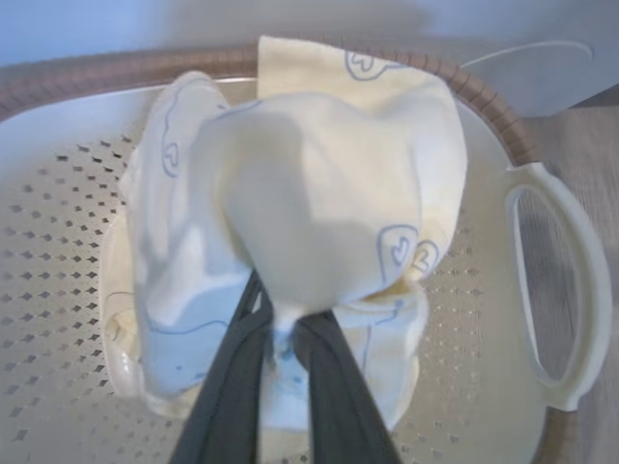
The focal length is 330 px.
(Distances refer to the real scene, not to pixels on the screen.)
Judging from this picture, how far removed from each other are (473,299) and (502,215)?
47mm

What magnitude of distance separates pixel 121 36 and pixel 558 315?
0.43 m

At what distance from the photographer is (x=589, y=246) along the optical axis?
12.2cm

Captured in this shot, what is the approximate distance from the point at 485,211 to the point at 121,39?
0.616ft

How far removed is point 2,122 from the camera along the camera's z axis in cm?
15.0

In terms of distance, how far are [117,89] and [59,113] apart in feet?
0.12

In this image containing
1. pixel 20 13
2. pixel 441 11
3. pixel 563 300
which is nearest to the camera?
pixel 20 13

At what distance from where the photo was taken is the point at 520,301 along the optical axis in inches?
6.32

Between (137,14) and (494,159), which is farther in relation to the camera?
(494,159)

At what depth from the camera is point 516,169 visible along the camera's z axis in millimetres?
151

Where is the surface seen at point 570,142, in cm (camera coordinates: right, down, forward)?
(27.8, -9.5, 35.7)

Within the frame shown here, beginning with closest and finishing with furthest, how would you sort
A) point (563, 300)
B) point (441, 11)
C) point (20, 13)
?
point (20, 13) < point (441, 11) < point (563, 300)

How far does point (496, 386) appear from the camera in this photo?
0.537 ft

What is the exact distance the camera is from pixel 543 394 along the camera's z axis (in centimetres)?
14.4

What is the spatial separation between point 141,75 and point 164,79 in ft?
0.04

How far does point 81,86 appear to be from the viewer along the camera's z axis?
0.15 m

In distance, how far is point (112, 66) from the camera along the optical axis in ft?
0.46

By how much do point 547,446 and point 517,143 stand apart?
0.423 ft

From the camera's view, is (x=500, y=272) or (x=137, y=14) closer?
(x=137, y=14)

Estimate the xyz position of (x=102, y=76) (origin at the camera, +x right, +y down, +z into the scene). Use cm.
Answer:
(-9.6, -7.2, 14.3)

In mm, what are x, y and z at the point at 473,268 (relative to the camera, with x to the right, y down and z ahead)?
(86, 19, 179)

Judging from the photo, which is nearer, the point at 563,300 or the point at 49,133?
the point at 49,133

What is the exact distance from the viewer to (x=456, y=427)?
0.17 metres
